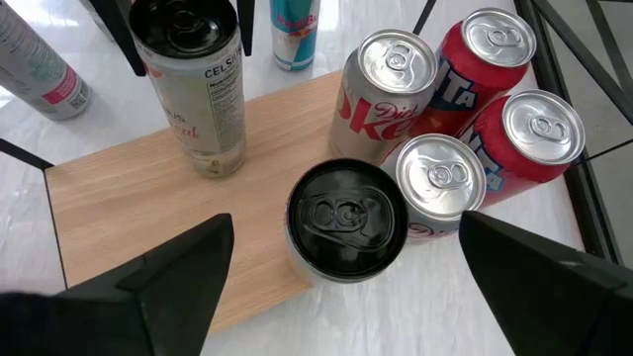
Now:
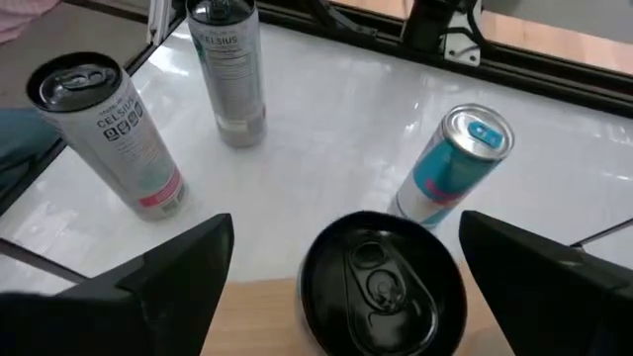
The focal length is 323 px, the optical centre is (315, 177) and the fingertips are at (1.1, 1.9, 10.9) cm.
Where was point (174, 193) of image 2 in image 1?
[76, 88]
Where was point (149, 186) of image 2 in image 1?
[47, 78]
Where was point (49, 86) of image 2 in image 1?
out of view
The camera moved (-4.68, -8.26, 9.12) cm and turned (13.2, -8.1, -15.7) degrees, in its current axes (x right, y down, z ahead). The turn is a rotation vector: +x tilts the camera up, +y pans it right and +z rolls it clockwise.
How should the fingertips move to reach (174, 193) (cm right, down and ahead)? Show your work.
Match in image 1: (76, 88)
Lens distortion: small
With the camera's turn undone = (76, 88) rotated by (-13.2, 8.1, 15.7) degrees = (168, 121)
Shift in y = 121 − 193 = -72 px
Pixels from centre = 121 − 177 = -56 px
Depth = (focal length × move down − pixels from centre × move ahead) / shift = (323 × (-8.26) − (-56) × 9.12) / (-72) = (-2667.98 − (-510.72)) / (-72) = -2157.26 / (-72) = 30.0 cm
Right of the camera = (x − centre x) × depth / focal length = (174 − 315) × 30.0 / 323 = -13.1 cm
Down from the camera = (y − centre y) × depth / focal length = (193 − 177) × 30.0 / 323 = 1.5 cm
From the fingertips = (right, down, depth) − fingertips = (-13.1, 1.5, 30.0) − (1.1, 1.9, 10.9) = (-14.2, -0.4, 19.1) cm
Between the fingers? no
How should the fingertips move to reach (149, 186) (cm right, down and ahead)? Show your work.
Match in image 1: (47, 78)
Lens distortion: small
With the camera's turn undone = (47, 78) rotated by (-13.2, 8.1, 15.7) degrees = (150, 107)
Shift in y = 107 − 186 = -79 px
Pixels from centre = 107 − 177 = -70 px
Depth = (focal length × move down − pixels from centre × move ahead) / shift = (323 × (-8.26) − (-70) × 9.12) / (-79) = (-2667.98 − (-638.4)) / (-79) = -2029.58 / (-79) = 25.7 cm
Right of the camera = (x − centre x) × depth / focal length = (149 − 315) × 25.7 / 323 = -13.2 cm
Down from the camera = (y − centre y) × depth / focal length = (186 − 177) × 25.7 / 323 = 0.7 cm
From the fingertips = (right, down, depth) − fingertips = (-13.2, 0.7, 25.7) − (1.1, 1.9, 10.9) = (-14.3, -1.2, 14.8) cm
Between the fingers? no
